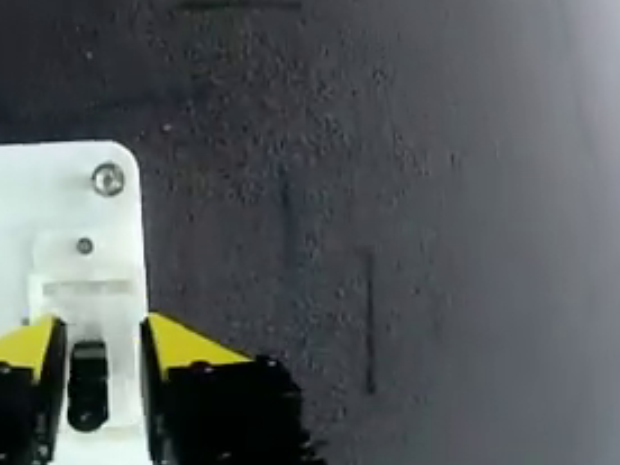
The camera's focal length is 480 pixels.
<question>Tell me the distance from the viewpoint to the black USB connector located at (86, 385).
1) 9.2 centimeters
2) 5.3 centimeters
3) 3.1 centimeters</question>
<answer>1</answer>
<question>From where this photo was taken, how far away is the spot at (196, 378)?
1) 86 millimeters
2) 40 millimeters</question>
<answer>1</answer>
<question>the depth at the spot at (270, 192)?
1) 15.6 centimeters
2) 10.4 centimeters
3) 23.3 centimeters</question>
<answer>1</answer>
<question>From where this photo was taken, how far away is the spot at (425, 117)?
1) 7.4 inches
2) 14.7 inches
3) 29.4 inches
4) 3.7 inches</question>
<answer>1</answer>
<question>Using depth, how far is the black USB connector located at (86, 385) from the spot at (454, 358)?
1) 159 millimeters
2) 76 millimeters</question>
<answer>1</answer>
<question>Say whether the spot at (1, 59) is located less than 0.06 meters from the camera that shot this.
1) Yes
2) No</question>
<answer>2</answer>
